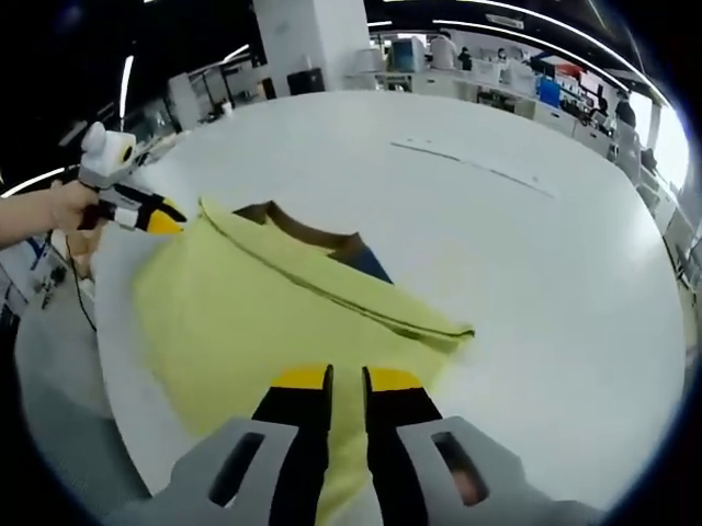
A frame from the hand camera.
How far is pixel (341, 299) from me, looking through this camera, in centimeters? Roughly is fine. 17 cm
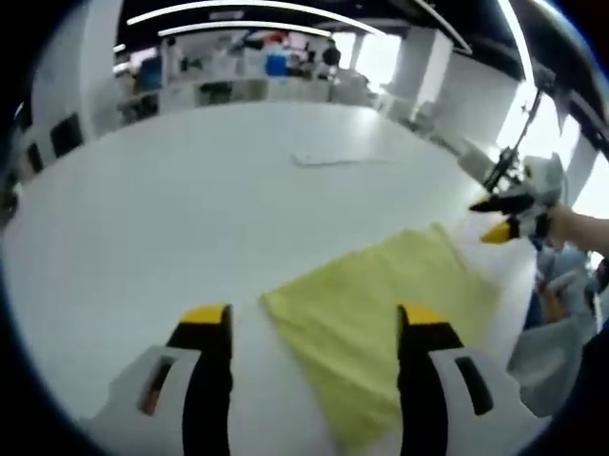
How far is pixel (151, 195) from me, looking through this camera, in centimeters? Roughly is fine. 28 cm
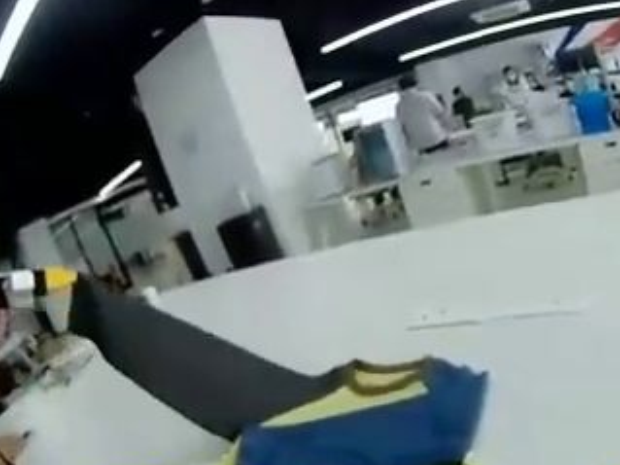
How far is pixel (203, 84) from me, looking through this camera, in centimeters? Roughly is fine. 315 cm
